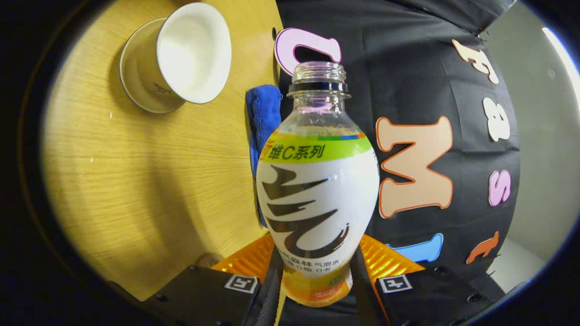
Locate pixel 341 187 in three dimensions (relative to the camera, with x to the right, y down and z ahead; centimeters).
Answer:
(2.0, 1.1, 7.1)

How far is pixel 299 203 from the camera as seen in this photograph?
7.3 cm

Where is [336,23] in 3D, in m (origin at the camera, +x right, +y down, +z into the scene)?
(0.173, -0.693, 0.566)

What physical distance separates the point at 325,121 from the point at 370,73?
64.6 cm

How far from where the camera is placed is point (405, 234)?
0.530 m

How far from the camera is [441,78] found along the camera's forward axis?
0.487m

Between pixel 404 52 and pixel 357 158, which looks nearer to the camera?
pixel 357 158

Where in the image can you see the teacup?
[178, 65]

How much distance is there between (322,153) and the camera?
0.234 ft

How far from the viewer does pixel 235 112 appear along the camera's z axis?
1.052 ft

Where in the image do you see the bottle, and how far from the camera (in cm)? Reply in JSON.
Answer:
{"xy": [318, 191], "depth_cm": 7.0}

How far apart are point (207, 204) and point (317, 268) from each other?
0.197m

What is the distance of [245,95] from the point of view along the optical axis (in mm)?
356

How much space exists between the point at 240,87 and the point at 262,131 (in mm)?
111

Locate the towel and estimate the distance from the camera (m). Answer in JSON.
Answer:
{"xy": [264, 117], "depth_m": 0.347}

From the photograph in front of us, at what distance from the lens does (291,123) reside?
83 millimetres

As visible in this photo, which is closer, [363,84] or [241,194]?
[241,194]

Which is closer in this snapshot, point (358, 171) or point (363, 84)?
point (358, 171)

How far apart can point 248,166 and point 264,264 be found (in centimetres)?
30.3

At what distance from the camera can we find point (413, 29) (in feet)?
1.622
